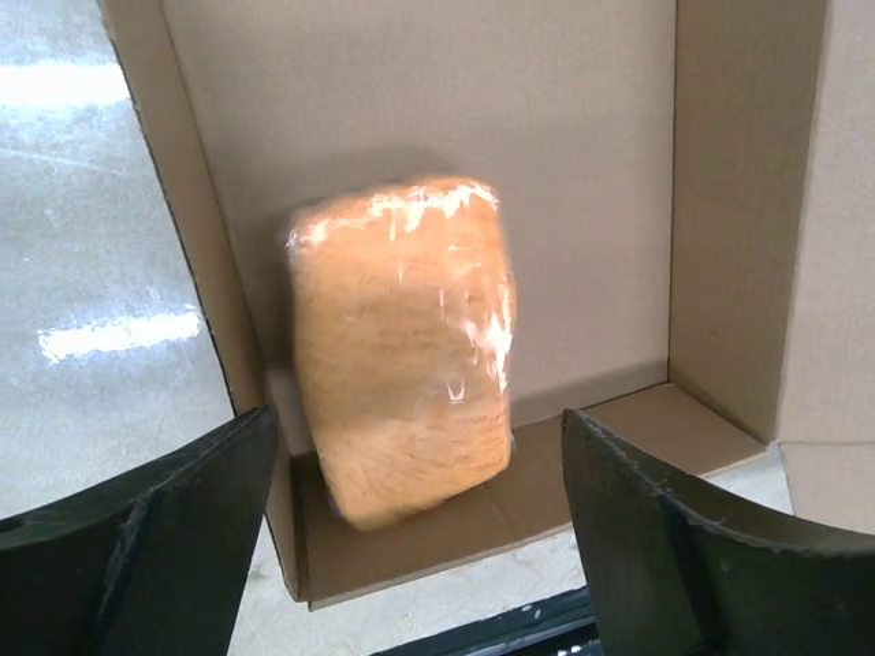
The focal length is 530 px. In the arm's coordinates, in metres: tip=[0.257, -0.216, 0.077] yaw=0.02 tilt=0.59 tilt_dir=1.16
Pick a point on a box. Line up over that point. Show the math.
Box: at (691, 246)
Where the gripper would land: (396, 379)
Gap right in the image: about 0.134 m
Gap up in the image: about 0.034 m
Image right, in the arm's axes = (cos(yaw), sin(yaw)) = (cos(0.02), sin(0.02)) = (1.000, 0.020)
Image up, in the arm's axes = (-sin(yaw), cos(yaw)) = (-0.020, 1.000)
Move = gap right * image right + gap up * image up = 0.134 * (1.000, 0.020) + 0.034 * (-0.020, 1.000) = (0.133, 0.037) m
New position = tip + move = (0.257, -0.216) + (0.133, 0.037) = (0.390, -0.179) m
Distance to move = sqrt(0.133^2 + 0.037^2) = 0.138 m
Lined up to begin with (within 0.02 m)? 0.138 >= 0.02, so no
